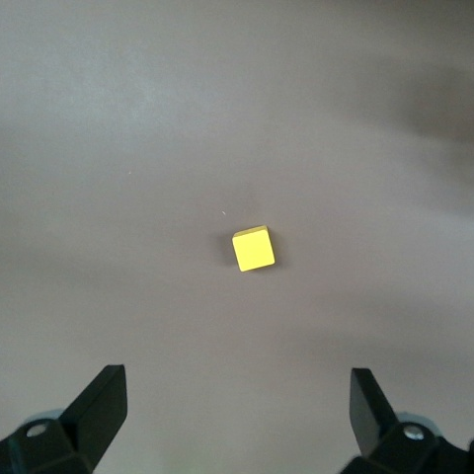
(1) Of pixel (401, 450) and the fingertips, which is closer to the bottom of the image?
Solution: pixel (401, 450)
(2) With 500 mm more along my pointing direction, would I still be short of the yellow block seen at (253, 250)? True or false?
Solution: false
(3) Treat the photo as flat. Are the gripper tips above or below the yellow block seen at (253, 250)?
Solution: below
